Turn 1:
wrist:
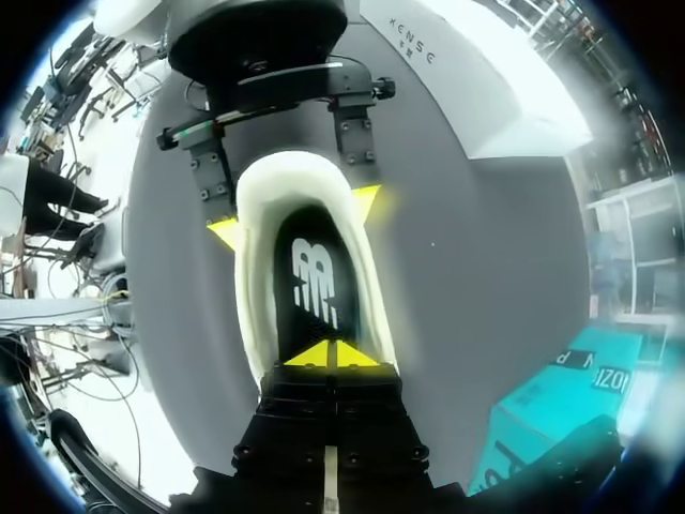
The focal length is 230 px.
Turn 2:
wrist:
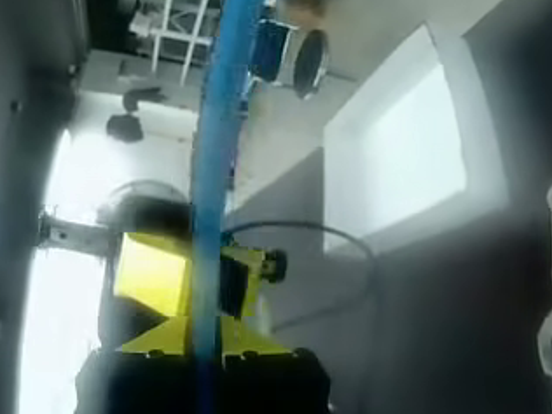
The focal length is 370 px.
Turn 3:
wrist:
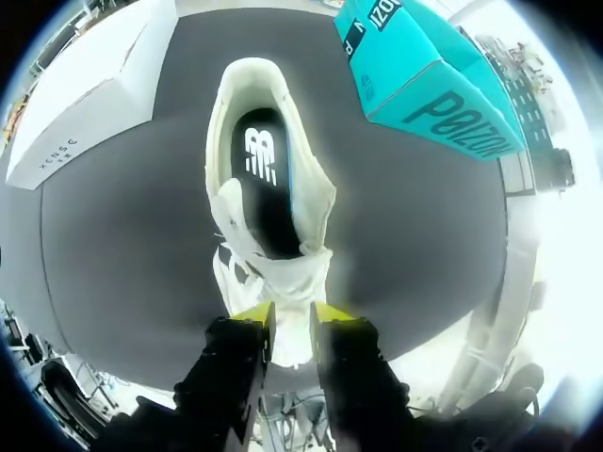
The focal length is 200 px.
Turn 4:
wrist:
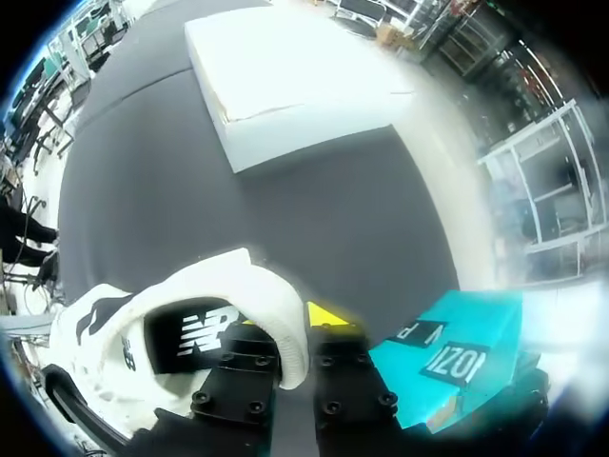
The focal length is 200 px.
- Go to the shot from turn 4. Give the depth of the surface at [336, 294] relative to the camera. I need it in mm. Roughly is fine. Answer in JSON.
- {"estimate_mm": 244}
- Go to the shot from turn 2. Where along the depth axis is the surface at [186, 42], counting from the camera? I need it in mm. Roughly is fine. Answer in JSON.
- {"estimate_mm": 4371}
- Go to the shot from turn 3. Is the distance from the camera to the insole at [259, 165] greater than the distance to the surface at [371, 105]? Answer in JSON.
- {"estimate": false}
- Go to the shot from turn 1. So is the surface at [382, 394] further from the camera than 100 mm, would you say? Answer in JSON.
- {"estimate": false}
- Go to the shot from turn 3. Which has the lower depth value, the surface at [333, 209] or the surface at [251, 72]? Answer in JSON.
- {"estimate": "surface at [251, 72]"}
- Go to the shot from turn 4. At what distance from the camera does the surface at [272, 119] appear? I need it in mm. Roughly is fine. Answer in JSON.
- {"estimate_mm": 180}
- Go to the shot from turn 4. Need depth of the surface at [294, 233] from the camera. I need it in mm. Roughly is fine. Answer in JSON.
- {"estimate_mm": 249}
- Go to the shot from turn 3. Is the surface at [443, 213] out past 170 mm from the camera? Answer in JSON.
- {"estimate": true}
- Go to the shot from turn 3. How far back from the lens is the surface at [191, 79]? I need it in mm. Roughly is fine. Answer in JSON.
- {"estimate_mm": 193}
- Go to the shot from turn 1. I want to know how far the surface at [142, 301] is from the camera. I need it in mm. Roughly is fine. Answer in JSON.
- {"estimate_mm": 177}
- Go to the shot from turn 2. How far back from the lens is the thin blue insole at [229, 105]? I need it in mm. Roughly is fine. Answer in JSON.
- {"estimate_mm": 80}
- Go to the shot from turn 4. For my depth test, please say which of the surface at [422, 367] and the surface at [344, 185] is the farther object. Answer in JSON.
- {"estimate": "surface at [344, 185]"}
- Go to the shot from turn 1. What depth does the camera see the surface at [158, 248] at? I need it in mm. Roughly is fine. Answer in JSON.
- {"estimate_mm": 182}
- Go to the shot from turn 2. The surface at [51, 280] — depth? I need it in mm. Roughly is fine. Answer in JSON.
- {"estimate_mm": 4008}
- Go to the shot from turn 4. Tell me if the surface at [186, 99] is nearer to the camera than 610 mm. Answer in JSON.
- {"estimate": true}
